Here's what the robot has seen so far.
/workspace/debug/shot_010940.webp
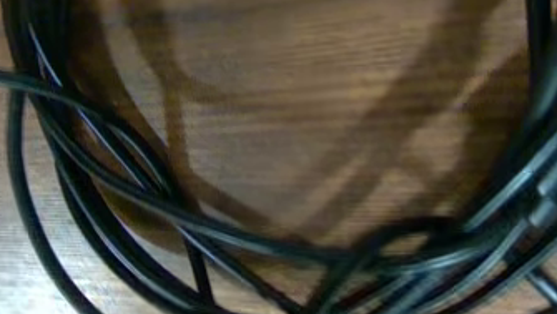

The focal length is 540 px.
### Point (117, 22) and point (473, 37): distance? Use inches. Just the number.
3.1

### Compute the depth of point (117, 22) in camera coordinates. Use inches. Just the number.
5.0

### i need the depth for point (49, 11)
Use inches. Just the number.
4.9

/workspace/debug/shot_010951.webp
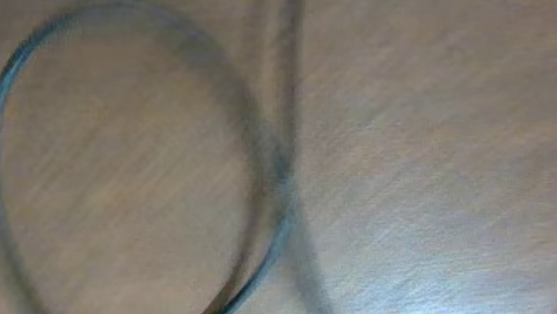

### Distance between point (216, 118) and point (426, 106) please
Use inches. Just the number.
2.7

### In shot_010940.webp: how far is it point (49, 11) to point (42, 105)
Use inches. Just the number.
0.9

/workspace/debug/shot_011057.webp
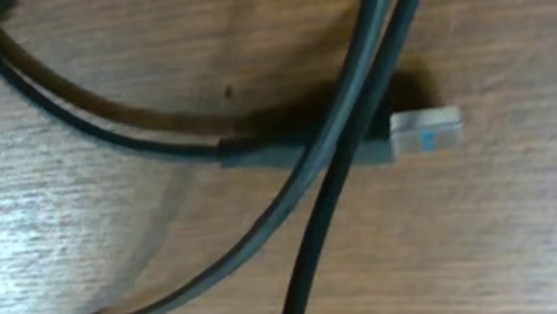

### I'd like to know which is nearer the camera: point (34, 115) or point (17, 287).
point (34, 115)

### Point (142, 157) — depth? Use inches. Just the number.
5.2

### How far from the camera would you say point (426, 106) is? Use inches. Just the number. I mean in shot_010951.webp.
7.2

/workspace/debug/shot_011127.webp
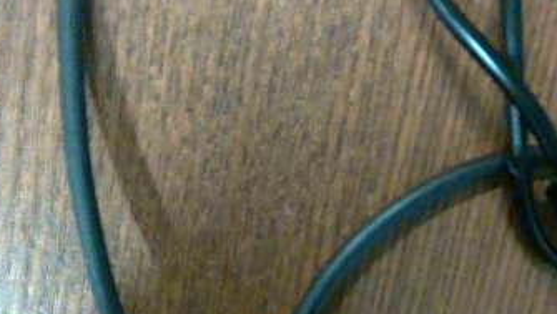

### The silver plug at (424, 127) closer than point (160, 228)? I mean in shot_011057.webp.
yes

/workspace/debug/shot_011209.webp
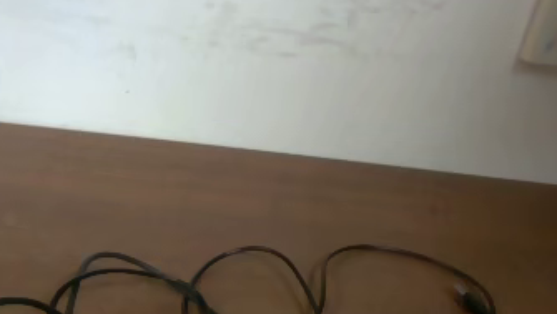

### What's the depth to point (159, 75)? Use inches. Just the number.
23.4

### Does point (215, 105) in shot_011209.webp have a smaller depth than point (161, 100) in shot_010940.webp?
no

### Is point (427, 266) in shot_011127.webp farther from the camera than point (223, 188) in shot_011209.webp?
no

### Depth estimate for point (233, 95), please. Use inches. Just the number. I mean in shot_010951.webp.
6.9

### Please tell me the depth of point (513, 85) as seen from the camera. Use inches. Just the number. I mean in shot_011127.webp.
3.7

